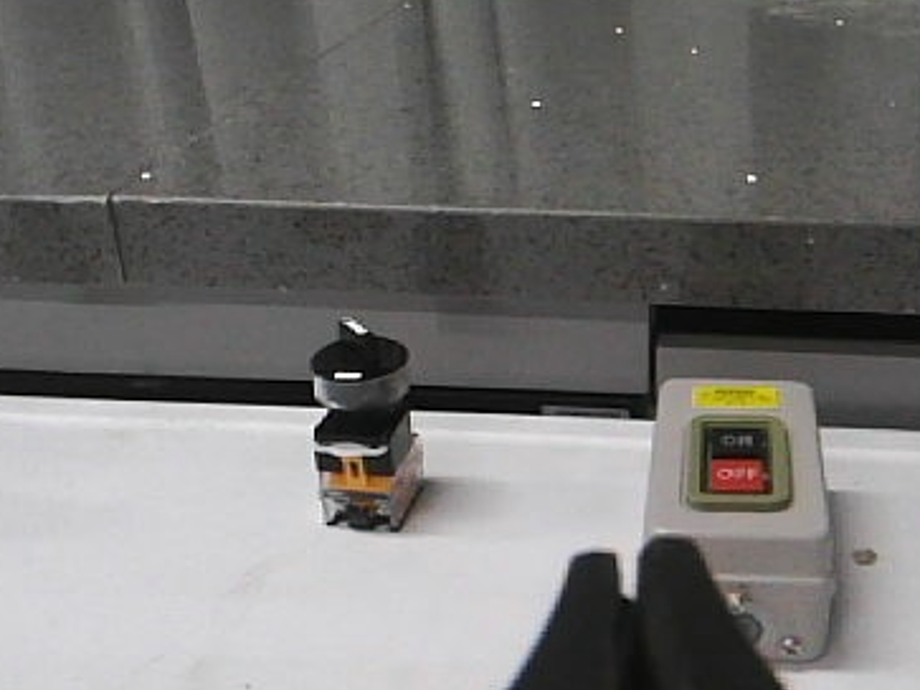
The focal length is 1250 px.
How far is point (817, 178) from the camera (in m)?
0.533
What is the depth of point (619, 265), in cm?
50.0
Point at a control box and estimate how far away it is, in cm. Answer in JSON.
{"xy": [736, 475], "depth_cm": 39.8}
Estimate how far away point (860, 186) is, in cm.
52.5
